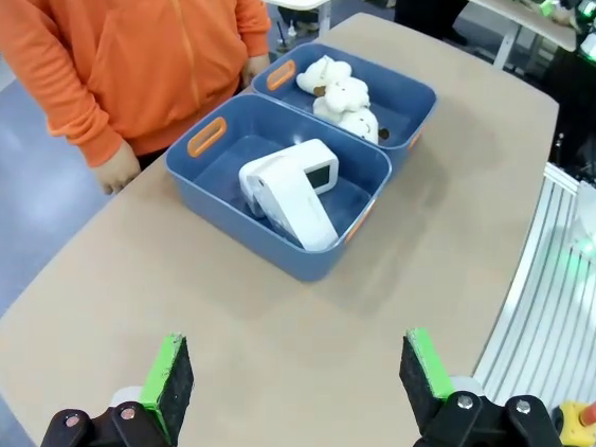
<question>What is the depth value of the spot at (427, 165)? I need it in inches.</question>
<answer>I'd estimate 25.2 inches.</answer>
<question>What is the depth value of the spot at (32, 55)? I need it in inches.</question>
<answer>I'd estimate 16.6 inches.</answer>
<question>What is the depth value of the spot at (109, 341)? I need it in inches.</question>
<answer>I'd estimate 18.1 inches.</answer>
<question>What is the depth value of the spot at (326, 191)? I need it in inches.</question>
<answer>I'd estimate 23.4 inches.</answer>
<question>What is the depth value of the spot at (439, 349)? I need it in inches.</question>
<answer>I'd estimate 18.2 inches.</answer>
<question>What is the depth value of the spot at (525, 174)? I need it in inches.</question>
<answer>I'd estimate 25.3 inches.</answer>
